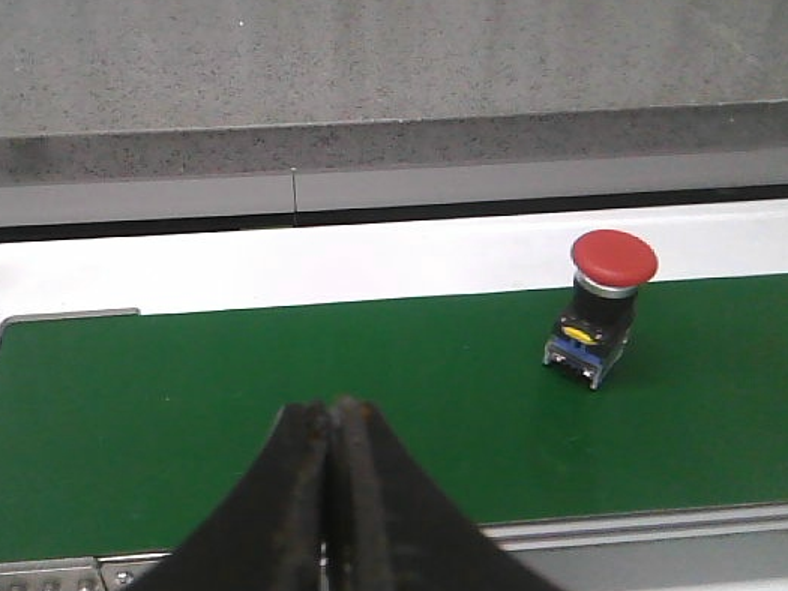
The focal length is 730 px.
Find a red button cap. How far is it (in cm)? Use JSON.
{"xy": [614, 257], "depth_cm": 35.5}
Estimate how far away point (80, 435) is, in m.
0.36
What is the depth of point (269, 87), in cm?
57.9
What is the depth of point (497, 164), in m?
0.58
